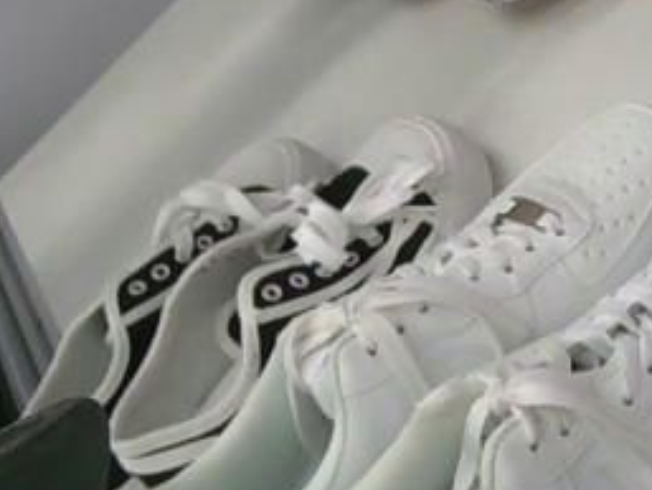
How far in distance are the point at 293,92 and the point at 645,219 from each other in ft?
1.125

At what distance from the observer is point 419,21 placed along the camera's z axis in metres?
0.644

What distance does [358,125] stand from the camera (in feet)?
2.038

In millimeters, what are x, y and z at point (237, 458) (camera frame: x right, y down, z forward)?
(-35, 86, 402)

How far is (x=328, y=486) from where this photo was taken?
36.4cm

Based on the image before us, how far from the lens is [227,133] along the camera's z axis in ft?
2.319

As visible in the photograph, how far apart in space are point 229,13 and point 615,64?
377mm

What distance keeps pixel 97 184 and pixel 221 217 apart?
26.8 centimetres

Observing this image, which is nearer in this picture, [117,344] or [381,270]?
[381,270]

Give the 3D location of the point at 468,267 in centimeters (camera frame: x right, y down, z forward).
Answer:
(5.6, 0.9, 38.9)

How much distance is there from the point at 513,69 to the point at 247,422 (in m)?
0.272

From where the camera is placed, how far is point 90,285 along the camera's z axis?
27.71 inches

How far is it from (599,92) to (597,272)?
159mm

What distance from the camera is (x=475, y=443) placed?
1.024 feet

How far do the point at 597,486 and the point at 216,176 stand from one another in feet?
1.254

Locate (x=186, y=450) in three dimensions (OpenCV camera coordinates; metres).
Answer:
(-0.060, 0.090, 0.439)

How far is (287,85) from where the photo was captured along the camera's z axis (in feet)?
2.287

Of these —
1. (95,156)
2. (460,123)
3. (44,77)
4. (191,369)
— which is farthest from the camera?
(44,77)

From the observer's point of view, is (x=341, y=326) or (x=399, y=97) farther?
(x=399, y=97)

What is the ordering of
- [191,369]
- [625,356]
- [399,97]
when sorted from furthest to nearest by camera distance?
[399,97] > [191,369] > [625,356]

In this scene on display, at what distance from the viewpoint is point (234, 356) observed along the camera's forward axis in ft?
1.621

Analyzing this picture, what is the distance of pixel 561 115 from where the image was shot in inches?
20.44
